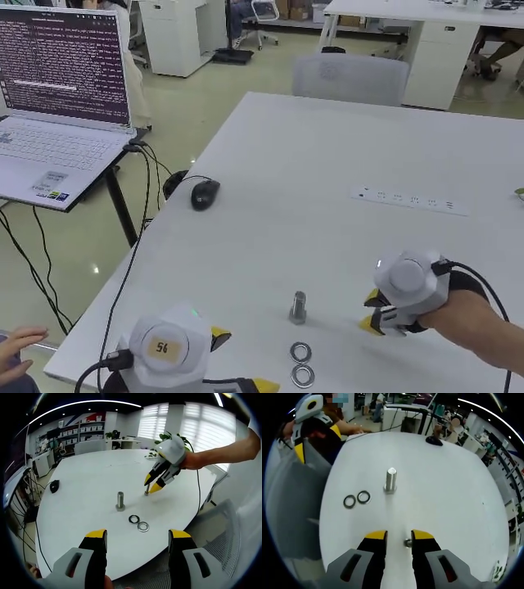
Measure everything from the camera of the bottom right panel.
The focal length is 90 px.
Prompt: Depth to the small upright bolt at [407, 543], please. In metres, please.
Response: Estimated at 0.153 metres.

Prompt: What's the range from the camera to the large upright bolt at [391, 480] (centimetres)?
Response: Roughly 17.4 centimetres.

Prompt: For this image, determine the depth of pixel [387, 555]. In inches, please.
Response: Roughly 5.6 inches from the viewpoint.

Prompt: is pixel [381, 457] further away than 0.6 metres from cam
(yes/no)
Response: no

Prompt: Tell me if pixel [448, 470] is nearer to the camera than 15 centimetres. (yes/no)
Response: no

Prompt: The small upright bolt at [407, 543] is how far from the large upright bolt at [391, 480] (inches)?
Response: Around 5.3 inches, point to point.

